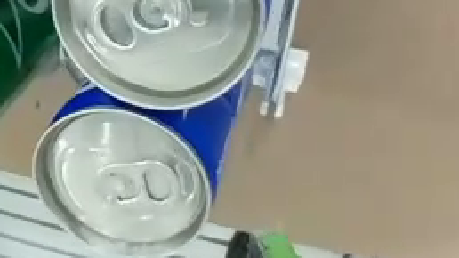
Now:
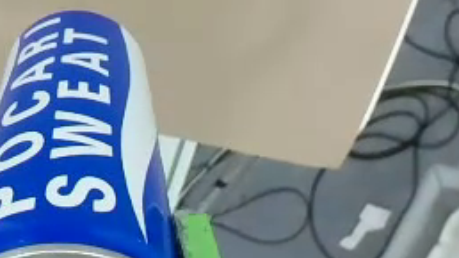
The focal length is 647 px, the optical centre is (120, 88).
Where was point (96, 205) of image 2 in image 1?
out of view
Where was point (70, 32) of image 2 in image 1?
out of view
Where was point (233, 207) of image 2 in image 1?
out of view
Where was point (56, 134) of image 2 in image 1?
out of view
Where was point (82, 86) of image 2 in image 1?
out of view
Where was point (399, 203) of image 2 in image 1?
out of view
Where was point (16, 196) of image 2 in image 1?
out of view
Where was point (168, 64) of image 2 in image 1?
out of view
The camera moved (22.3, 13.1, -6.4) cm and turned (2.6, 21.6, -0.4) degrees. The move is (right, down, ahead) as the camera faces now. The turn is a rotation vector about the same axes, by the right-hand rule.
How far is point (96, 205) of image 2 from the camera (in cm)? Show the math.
Same point in image 1: out of view, so can't triangulate
Estimated depth ≈ 12.3 cm
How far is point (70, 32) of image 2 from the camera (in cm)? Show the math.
Same point in image 1: out of view, so can't triangulate
Estimated depth ≈ 19.9 cm
